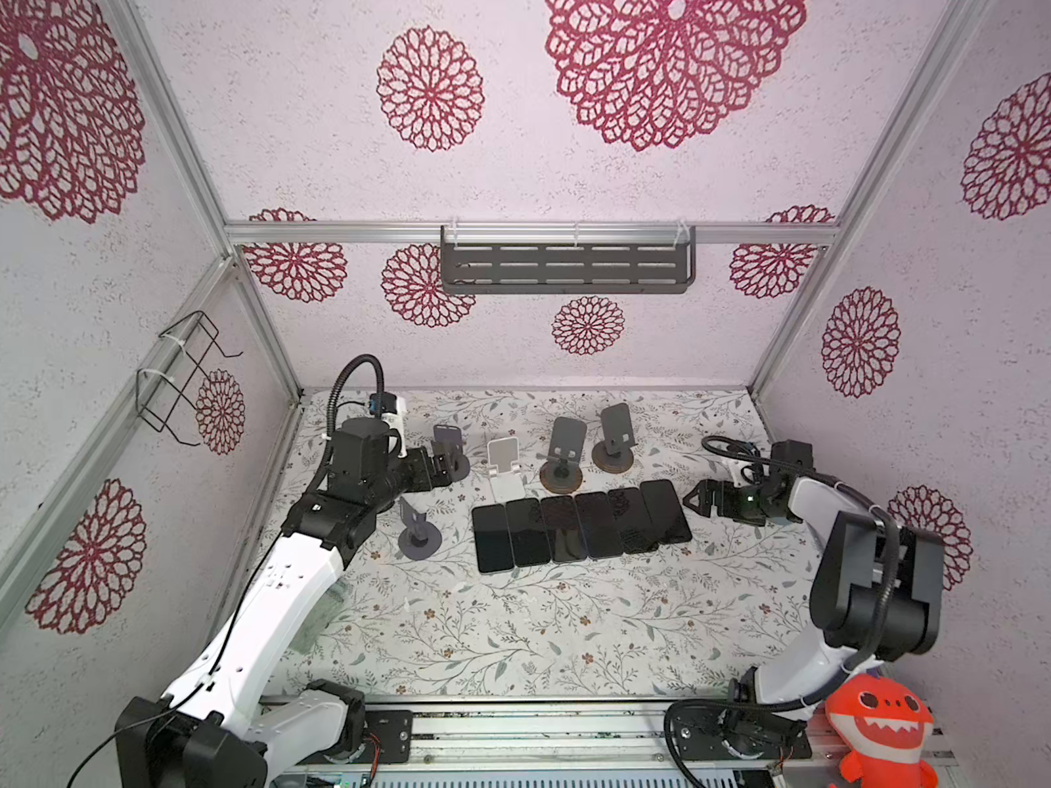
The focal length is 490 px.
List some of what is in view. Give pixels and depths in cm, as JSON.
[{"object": "black smartphone on wooden stand", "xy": [529, 536], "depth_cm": 99.0}, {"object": "front black smartphone", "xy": [597, 515], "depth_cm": 100.9}, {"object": "back centre black smartphone", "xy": [497, 555], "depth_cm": 94.8}, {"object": "wooden base phone stand", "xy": [561, 473], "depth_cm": 106.1}]
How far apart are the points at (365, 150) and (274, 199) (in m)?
0.20
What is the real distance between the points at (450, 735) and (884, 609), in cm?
62.4
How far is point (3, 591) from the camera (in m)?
0.52
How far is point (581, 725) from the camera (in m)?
0.79
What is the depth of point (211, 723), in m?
0.39
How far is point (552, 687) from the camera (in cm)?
80.6
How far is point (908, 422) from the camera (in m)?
0.83
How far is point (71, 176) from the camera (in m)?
0.63
